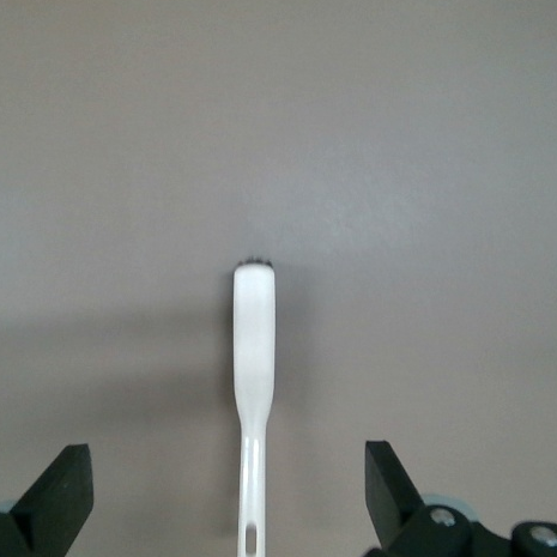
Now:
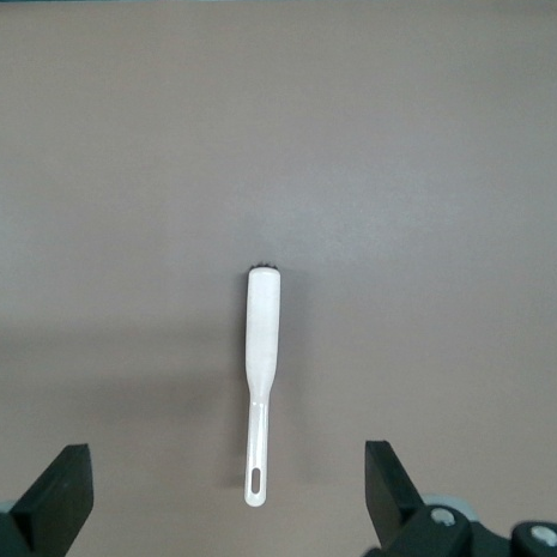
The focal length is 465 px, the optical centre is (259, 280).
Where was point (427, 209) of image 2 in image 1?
[460, 181]
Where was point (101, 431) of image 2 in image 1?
hidden
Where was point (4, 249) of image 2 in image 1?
out of view
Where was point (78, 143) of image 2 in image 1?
[16, 116]
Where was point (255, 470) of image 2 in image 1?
[250, 525]
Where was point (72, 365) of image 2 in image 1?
[23, 393]
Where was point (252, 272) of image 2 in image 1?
[238, 271]
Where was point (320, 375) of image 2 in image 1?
[330, 396]
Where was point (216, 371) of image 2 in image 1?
[200, 395]
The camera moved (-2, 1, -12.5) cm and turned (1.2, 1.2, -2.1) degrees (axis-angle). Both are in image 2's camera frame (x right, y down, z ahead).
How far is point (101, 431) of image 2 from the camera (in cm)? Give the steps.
Same point in image 1: hidden, so can't triangulate
Depth ≈ 61.2 cm
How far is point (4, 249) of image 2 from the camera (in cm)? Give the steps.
Same point in image 1: out of view, so can't triangulate
Depth ≈ 60.2 cm
